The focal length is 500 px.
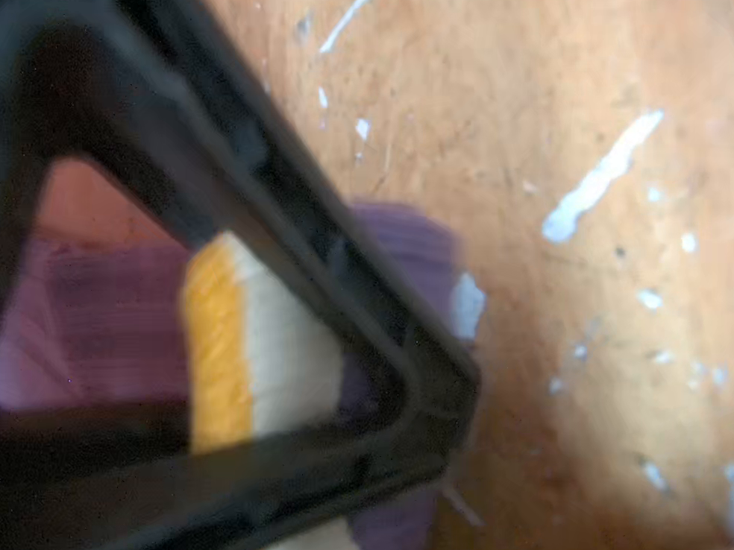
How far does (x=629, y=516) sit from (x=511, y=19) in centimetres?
6.8

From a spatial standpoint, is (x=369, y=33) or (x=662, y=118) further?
(x=369, y=33)

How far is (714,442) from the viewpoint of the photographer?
6.6 centimetres

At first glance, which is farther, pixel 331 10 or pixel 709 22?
pixel 331 10

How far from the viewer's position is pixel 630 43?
71 mm

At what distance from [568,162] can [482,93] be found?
0.055 feet

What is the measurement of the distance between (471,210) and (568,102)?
19mm

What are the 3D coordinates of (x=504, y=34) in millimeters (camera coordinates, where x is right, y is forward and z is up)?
(20, 80, 33)

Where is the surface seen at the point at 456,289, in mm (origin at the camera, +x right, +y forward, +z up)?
(14, 85, -3)

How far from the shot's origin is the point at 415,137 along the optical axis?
8.8 cm

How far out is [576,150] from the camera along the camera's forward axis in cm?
7.5

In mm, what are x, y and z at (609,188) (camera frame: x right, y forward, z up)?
(32, 73, 11)

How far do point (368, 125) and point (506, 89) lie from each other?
0.02 m

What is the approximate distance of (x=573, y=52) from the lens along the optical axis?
7.5cm

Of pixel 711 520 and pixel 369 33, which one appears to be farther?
pixel 369 33

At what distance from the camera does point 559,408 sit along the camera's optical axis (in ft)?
0.25

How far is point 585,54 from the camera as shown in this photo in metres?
0.07

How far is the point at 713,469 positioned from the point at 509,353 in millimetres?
28

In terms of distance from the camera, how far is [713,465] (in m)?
0.07

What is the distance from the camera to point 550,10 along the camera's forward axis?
0.08 meters

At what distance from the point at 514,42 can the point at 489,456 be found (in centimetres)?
5.9
